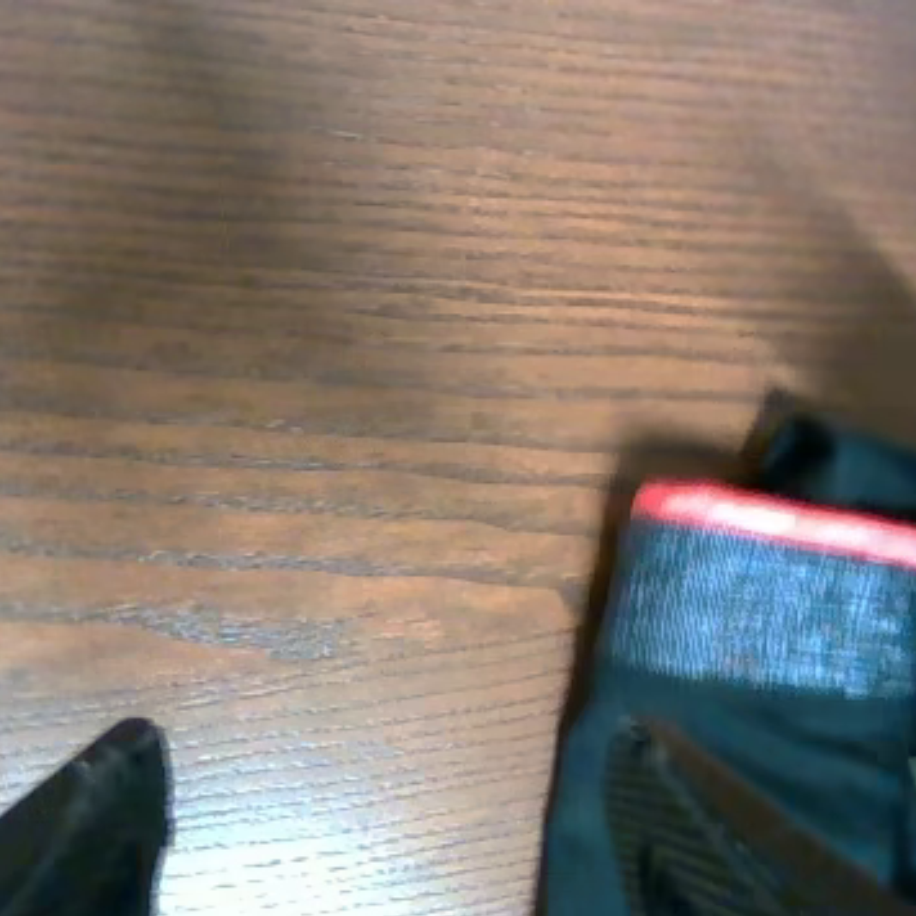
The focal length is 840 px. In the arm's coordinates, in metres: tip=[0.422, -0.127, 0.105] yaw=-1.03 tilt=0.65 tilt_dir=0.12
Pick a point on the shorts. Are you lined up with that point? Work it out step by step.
Shorts: at (796, 618)
Going straight down, the gripper lands at: (248, 658)
Offset right in the image ≈ 0.139 m
Offset up in the image ≈ 0.010 m
Image right, in the arm's axes = (cos(yaw), sin(yaw)) = (cos(-1.03), sin(-1.03)) = (0.515, -0.857)
Image up, in the arm's axes = (-sin(yaw), cos(yaw)) = (0.857, 0.515)
Move = offset right × image right + offset up × image up = 0.139 × (0.515, -0.857) + 0.010 × (0.857, 0.515) = (0.080, -0.114) m
Goal = tip + move = (0.422, -0.127) + (0.080, -0.114) = (0.502, -0.241) m
Distance to move = √(0.080² + (-0.114)²) = 0.139 m
Lined up (within 0.02 m)? 0.139 ≥ 0.02, so no
